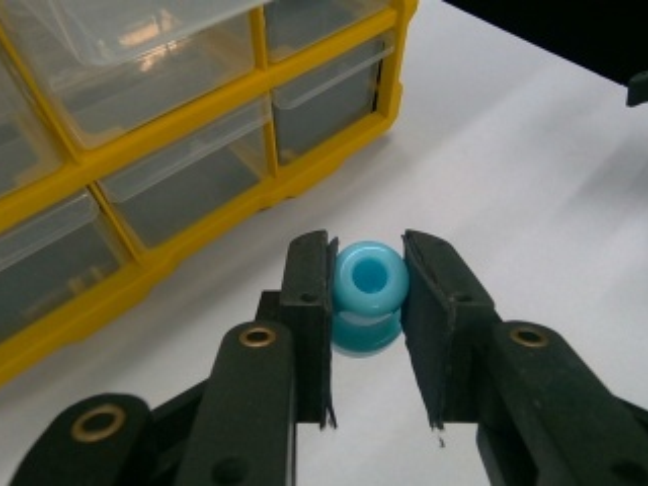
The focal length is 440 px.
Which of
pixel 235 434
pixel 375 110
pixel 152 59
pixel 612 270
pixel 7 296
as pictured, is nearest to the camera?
pixel 235 434

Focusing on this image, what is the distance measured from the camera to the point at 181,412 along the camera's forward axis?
0.068 metres

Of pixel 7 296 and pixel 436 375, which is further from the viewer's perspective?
pixel 7 296

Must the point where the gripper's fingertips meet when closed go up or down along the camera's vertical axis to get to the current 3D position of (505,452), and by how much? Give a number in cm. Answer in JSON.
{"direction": "down", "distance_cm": 2.4}

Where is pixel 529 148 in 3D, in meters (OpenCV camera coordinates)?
(0.191, -0.088, 0.410)

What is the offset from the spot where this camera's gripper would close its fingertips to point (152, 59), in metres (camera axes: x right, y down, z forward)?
(-0.094, -0.099, 0.105)

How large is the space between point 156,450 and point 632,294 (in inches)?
14.27

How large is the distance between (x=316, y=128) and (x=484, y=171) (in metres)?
0.157

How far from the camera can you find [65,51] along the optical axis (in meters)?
0.185

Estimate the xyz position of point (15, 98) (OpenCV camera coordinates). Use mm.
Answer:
(-130, -61, 183)

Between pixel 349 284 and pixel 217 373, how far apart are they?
39 millimetres

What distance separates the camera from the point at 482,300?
7.5 cm

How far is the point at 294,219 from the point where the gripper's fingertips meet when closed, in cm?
24.6

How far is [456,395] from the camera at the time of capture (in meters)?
0.078

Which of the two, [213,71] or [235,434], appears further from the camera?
[213,71]

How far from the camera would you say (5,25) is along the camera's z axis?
6.40 inches

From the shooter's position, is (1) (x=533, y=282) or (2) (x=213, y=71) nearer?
(2) (x=213, y=71)

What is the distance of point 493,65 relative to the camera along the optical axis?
48.5cm

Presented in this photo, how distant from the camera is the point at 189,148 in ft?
0.847

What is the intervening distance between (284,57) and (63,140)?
138 millimetres

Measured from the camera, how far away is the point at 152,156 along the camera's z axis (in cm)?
24.7

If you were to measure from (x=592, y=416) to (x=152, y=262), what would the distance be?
0.290m

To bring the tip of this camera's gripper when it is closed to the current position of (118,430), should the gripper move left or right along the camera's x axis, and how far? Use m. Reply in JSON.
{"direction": "left", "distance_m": 0.035}

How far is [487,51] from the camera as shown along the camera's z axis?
0.502 m

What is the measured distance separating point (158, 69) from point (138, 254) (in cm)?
12.5

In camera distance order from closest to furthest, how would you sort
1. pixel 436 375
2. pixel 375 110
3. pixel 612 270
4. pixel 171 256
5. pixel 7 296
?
pixel 436 375 < pixel 7 296 < pixel 171 256 < pixel 612 270 < pixel 375 110

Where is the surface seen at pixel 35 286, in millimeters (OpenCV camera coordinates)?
(-171, 26, 257)
